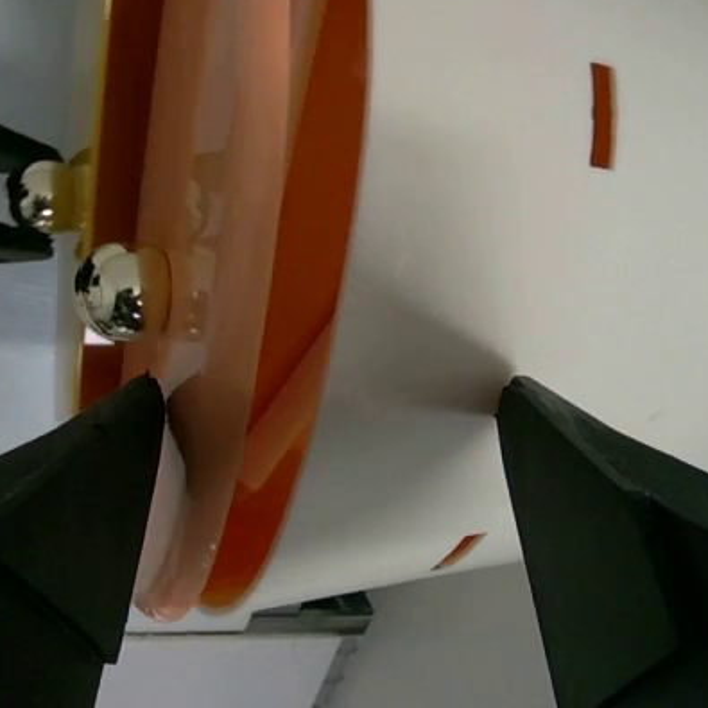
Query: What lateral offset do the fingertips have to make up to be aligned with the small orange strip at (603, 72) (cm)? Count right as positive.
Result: 5.7
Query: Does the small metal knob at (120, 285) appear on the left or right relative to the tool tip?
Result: left
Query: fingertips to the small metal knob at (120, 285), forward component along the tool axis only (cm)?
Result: 1.5
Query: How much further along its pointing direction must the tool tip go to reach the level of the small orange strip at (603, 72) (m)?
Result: 0.046
